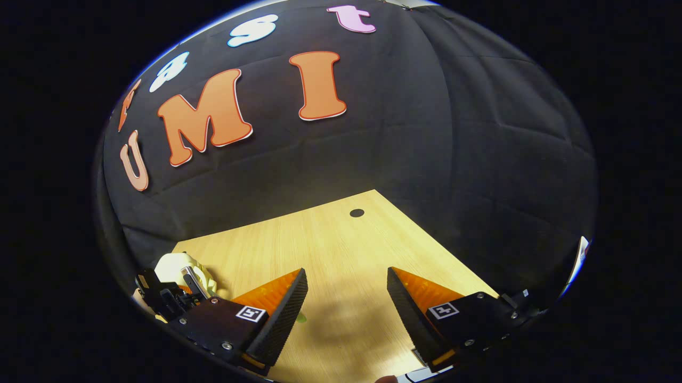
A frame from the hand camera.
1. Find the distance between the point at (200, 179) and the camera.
47.9 cm
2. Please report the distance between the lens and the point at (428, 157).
66.9 cm
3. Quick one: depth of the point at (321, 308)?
30.4 cm
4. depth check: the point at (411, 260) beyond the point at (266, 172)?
nope
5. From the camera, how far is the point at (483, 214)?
59.0 cm
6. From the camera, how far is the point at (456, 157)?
59.0 cm
